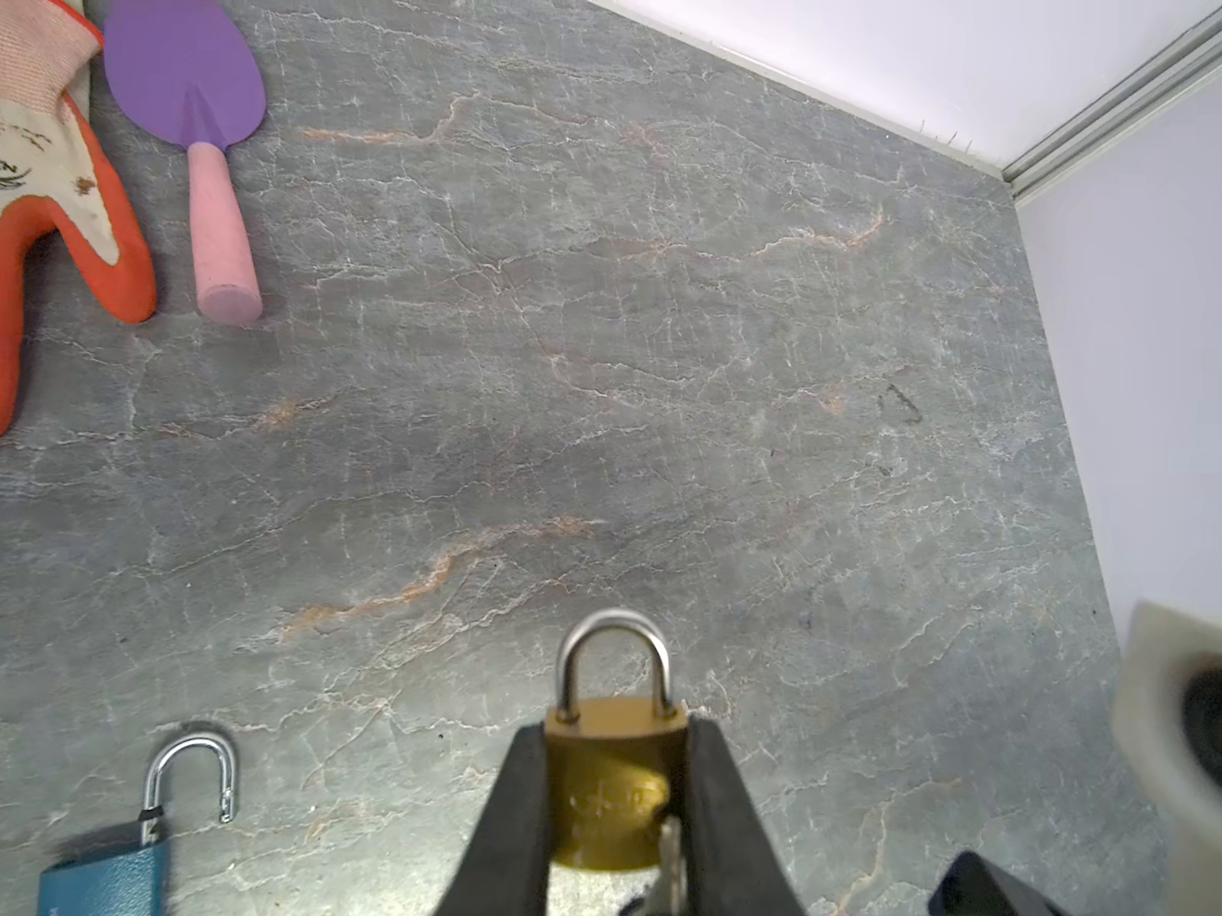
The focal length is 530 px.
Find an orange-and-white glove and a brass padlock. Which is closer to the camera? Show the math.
Orange-and-white glove: at (12, 170), depth ≈ 24.4 cm
Brass padlock: at (613, 741), depth ≈ 8.5 cm
Depths: 8.5 < 24.4
Closer: brass padlock
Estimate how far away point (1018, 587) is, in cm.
44.6
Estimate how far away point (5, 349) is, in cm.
23.1
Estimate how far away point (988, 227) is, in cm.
57.0
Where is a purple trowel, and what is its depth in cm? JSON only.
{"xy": [177, 60], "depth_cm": 29.3}
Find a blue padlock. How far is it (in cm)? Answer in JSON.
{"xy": [100, 893], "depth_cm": 20.2}
